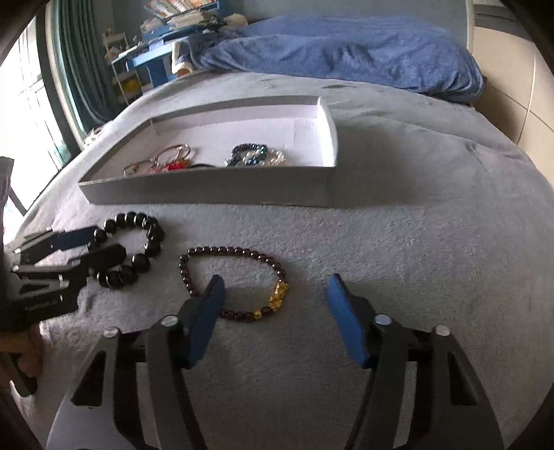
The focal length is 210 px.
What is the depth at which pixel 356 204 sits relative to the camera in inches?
6.37

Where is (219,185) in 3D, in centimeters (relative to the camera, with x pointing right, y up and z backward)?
(-4.2, 3.2, -15.6)

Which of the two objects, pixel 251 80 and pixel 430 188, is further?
pixel 251 80

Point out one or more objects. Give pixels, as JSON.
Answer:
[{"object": "thin dark bead bracelet", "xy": [235, 280]}]

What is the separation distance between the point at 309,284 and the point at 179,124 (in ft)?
1.07

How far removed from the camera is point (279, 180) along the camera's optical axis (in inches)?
5.73

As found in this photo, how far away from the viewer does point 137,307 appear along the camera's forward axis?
115 mm

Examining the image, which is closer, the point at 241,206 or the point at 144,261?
the point at 144,261

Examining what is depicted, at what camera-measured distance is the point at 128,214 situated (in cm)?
16.2

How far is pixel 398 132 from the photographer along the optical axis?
261mm

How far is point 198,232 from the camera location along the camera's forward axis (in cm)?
15.5

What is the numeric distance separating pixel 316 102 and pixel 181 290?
0.28m

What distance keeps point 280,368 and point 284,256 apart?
0.07m

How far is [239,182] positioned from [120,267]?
0.11 metres

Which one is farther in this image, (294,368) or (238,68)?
(238,68)

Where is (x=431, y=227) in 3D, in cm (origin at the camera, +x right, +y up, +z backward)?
(12.7, 0.0, -13.8)

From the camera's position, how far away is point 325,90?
41.0 centimetres

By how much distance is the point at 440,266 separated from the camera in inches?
4.52
